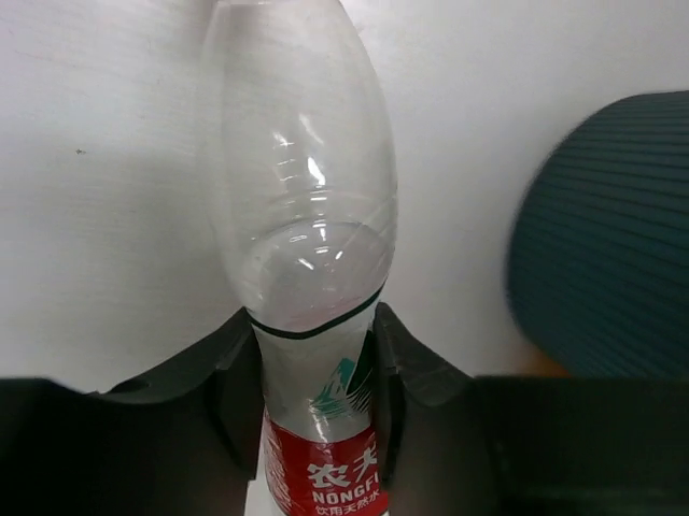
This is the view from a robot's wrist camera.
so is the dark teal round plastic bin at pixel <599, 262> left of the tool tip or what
No.
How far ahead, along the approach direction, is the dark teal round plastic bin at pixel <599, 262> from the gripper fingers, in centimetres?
3 centimetres from the fingertips.
